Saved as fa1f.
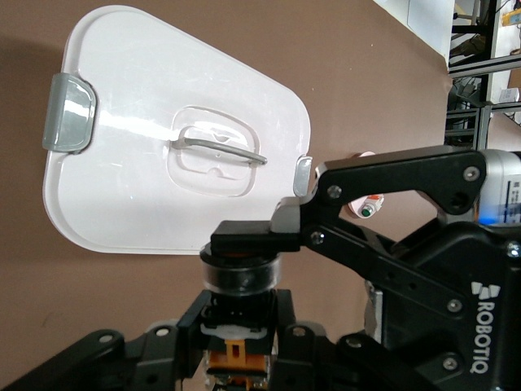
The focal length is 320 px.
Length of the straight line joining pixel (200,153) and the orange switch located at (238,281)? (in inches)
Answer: 9.9
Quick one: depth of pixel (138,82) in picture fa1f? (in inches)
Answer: 11.9
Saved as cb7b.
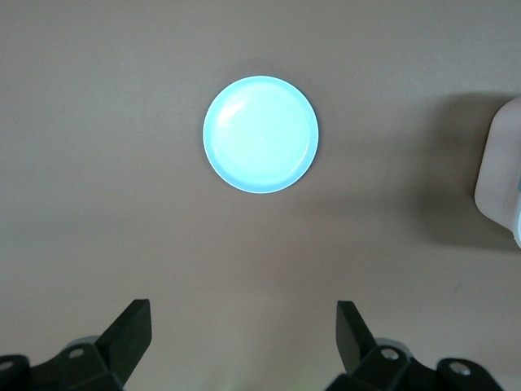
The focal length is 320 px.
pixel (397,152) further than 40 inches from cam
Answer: no
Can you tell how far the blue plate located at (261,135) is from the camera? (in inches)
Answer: 20.2
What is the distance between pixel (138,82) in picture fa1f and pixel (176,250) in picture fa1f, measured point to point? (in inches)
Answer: 7.0
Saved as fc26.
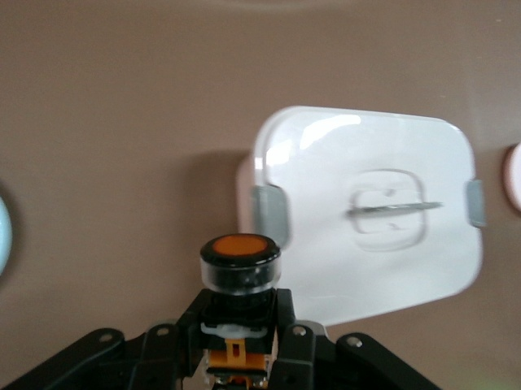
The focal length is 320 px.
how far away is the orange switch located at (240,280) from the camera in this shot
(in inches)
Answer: 4.9
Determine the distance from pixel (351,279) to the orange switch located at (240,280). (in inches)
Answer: 9.8
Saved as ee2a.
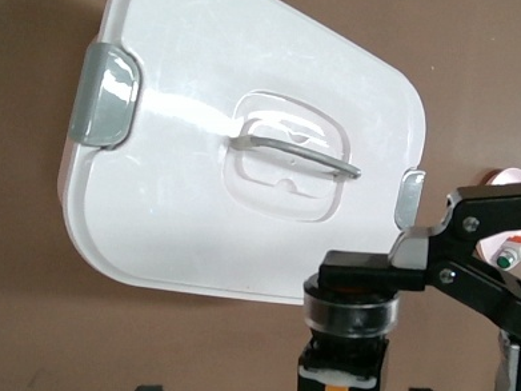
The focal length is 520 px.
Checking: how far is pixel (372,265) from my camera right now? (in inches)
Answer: 7.6
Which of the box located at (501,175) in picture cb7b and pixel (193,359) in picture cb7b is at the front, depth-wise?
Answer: box located at (501,175) in picture cb7b
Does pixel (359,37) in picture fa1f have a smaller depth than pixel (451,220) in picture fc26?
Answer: no
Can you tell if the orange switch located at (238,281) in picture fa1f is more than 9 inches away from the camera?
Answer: no
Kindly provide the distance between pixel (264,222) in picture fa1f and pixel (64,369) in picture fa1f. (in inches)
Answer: 3.5
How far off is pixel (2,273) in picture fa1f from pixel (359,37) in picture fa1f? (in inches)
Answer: 34.2
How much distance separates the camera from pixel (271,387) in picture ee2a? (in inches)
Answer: 24.8
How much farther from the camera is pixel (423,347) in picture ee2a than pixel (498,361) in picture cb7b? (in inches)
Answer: 7.1
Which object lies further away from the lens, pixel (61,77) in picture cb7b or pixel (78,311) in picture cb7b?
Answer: pixel (78,311) in picture cb7b
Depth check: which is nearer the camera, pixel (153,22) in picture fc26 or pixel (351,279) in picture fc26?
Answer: pixel (351,279) in picture fc26
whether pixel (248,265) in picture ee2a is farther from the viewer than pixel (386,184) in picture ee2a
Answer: no
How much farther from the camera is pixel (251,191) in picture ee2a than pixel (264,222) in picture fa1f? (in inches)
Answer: 10.5
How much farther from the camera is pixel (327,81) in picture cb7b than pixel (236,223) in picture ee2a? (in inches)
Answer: 3.6
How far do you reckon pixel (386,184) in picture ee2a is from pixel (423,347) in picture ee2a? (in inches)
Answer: 16.0
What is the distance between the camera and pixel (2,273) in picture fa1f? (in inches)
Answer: 14.4
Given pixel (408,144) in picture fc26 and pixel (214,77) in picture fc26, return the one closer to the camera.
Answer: pixel (408,144) in picture fc26
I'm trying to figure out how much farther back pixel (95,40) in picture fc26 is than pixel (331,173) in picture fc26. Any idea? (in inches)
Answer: 2.2
